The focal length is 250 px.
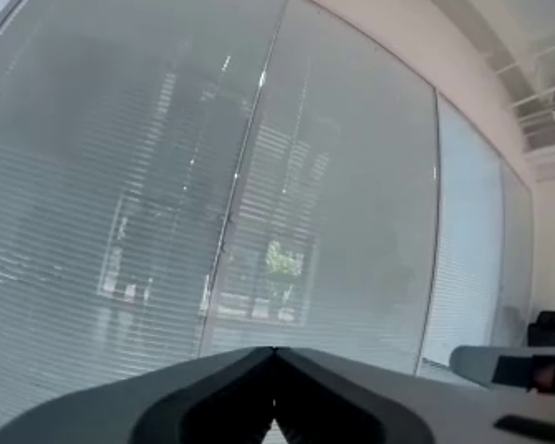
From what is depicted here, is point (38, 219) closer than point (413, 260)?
Yes

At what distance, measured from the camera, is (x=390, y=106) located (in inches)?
51.99

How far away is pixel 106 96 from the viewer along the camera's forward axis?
2.424 ft

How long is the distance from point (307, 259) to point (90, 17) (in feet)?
4.533

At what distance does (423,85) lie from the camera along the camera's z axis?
59.71 inches

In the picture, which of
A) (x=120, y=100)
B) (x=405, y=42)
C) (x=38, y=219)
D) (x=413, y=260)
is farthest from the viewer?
(x=405, y=42)

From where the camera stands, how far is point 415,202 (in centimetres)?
132.5

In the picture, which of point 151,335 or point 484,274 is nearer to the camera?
point 151,335

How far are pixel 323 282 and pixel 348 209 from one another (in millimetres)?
349

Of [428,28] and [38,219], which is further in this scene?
[428,28]

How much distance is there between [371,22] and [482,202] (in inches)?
63.88

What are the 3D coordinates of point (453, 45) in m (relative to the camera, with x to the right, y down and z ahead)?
(1.774, -1.765, 1.904)

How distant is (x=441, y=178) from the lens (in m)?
1.469

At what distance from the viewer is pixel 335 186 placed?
110.0cm

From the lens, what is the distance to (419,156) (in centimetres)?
138.8

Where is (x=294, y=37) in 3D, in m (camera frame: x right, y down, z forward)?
(0.089, -0.936, 1.093)

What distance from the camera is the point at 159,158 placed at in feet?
2.659

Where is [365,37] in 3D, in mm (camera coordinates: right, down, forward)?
(560, -1164, 1321)

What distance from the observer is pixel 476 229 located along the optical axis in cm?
163.8

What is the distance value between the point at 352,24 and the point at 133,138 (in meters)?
1.445

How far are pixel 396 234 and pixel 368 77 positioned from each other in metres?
0.903

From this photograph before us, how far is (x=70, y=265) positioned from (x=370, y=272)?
1.213m

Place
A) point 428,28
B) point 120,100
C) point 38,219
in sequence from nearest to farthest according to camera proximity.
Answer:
point 38,219
point 120,100
point 428,28
